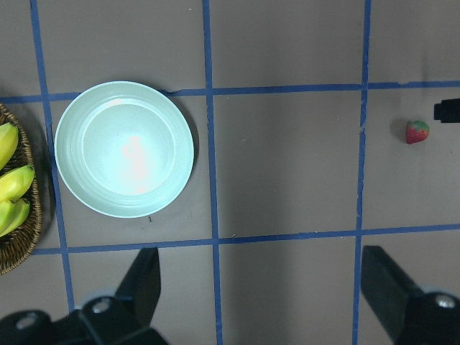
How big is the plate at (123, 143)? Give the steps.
True span ≈ 19.4 cm
Edges: (54, 149), (192, 149)
Span in the image = 192 - 54 = 138 px
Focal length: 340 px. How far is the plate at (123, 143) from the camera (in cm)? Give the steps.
Distance = focal length * true span / span in the image = 340 * 19.4 / 138 = 47.8 cm
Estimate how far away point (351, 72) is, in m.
0.511
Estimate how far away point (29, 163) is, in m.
0.460
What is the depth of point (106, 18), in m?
0.474
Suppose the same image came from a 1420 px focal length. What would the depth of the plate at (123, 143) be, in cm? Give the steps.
Distance = focal length * true span / span in the image = 1420 * 19.4 / 138 = 199.6 cm
